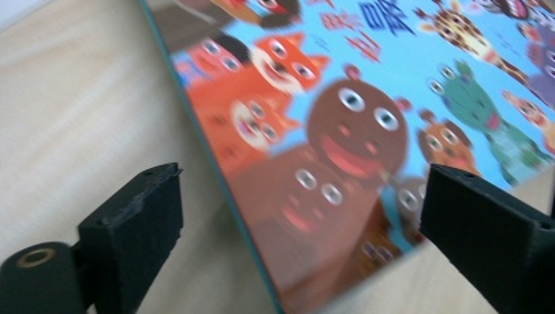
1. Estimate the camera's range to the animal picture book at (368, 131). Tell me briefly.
About 0.118 metres from the camera.
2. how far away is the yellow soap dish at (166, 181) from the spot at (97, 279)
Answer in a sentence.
This image doesn't seem to have a yellow soap dish in it.
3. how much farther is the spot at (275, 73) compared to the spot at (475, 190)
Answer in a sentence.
It's 0.045 metres deeper.
